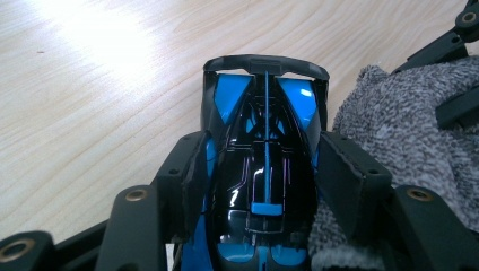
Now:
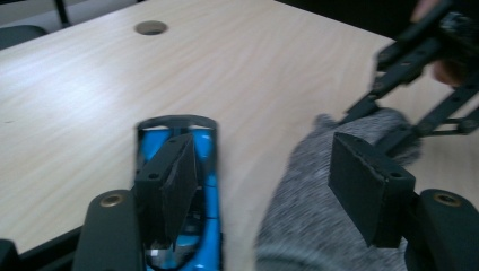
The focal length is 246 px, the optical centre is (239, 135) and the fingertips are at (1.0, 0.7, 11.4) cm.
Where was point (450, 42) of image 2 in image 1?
out of view
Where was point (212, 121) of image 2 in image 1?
[318, 68]
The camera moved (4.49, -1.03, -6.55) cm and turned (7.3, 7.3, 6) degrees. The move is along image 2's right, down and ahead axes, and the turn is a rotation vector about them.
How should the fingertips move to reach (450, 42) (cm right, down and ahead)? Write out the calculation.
Same point in image 1: out of view, so can't triangulate
Depth by eye: about 16.7 cm
Right of the camera = (x - centre x) * depth / focal length = (450 - 239) * 16.7 / 246 = 14.3 cm
Down from the camera = (y - centre y) * depth / focal length = (42 - 135) * 16.7 / 246 = -6.3 cm
From the fingertips = (right, down, depth) - fingertips = (14.3, -6.3, 16.7) - (1.0, 0.7, 11.4) = (13.3, -7.0, 5.3) cm
Would closing now pinch that exact spot? no
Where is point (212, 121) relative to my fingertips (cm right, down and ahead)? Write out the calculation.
Same point in image 1: (318, 68)
Lens distortion: small
Without the rotation = (318, 68) rotated by (-7.3, -7.3, -6) degrees = (278, 96)
Disparity in x = 278 - 212 = 66 px
Pixels from centre = 278 - 239 = 39 px
Depth = (focal length * move right - pixels from centre * move ahead) / disparity = (246 * 4.49 - 39 * (-6.55)) / 66 = (1104.54 - (-255.45)) / 66 = 1359.99 / 66 = 20.6 cm
Right of the camera = (x - centre x) * depth / focal length = (212 - 239) * 20.6 / 246 = -2.3 cm
Down from the camera = (y - centre y) * depth / focal length = (121 - 135) * 20.6 / 246 = -1.2 cm
From the fingertips = (right, down, depth) - fingertips = (-2.3, -1.2, 20.6) - (1.0, 0.7, 11.4) = (-3.3, -1.9, 9.2) cm
Would closing now pinch that exact spot? no
